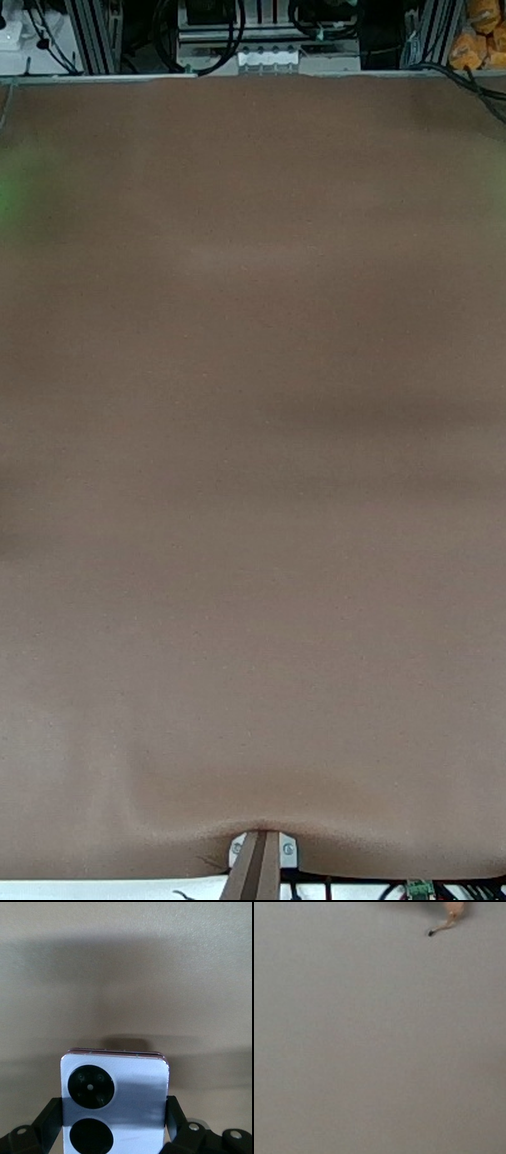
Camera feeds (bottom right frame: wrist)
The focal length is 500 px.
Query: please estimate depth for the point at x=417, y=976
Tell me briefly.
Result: Approximately 64.3cm.
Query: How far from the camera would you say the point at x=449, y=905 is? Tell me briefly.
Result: 56.8cm from the camera.
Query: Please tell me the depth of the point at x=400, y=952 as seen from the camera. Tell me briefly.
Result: About 63.8cm.
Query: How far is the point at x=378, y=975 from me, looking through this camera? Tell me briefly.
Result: Roughly 65.0cm.
